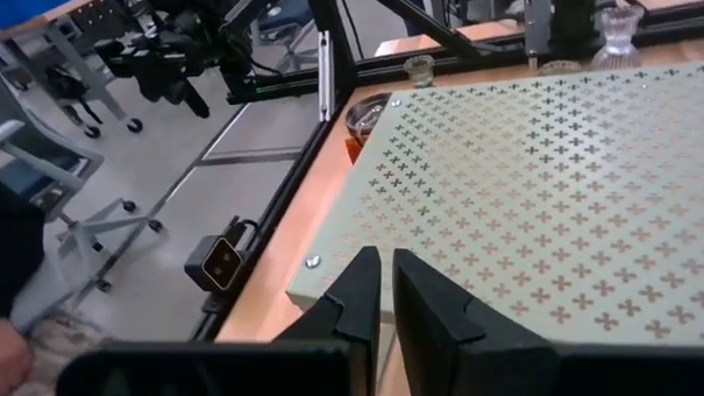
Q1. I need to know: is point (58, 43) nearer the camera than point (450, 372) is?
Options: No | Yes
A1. No

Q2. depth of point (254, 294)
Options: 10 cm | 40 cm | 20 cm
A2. 40 cm

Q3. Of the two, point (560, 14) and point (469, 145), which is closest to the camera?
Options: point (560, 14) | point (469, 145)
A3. point (469, 145)

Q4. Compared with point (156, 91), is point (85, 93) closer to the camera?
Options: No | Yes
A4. No

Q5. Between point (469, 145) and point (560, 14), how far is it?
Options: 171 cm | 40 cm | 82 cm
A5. 40 cm

